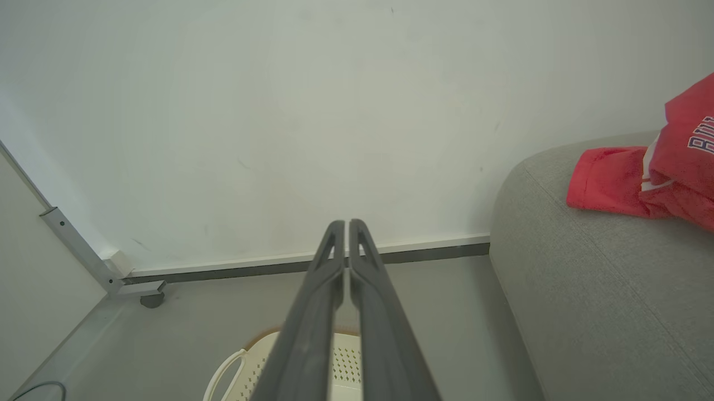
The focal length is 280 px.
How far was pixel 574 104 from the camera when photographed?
19.88 inches

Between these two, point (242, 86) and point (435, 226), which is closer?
point (242, 86)

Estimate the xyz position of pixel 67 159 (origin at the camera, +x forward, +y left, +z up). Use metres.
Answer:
(0.680, 0.760, 0.163)

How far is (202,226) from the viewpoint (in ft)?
2.467

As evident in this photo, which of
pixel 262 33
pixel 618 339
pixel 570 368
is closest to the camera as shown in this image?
pixel 618 339

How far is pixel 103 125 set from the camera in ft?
2.043

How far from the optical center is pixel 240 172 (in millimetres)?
653

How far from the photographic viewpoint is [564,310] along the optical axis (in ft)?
0.990

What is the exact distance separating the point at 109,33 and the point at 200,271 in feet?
2.037

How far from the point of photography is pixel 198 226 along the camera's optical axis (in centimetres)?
75.3

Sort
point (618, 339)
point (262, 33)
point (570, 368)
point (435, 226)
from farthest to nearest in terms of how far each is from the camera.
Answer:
point (435, 226)
point (262, 33)
point (570, 368)
point (618, 339)

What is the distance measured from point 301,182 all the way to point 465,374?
1.713ft

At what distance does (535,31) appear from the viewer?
45.4 cm

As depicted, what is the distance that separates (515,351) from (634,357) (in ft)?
1.055

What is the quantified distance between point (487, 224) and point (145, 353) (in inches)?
35.93

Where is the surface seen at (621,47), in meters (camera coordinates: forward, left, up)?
(0.448, -0.450, 0.301)

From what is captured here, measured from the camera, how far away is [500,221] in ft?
1.602

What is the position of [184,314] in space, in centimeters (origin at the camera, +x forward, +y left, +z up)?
(76.0, 49.0, -26.3)

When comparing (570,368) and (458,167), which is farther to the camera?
(458,167)

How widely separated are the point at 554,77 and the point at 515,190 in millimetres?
235

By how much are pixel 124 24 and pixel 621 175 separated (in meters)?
0.850

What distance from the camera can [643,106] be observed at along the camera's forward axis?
491 millimetres

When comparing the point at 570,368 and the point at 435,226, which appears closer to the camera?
the point at 570,368
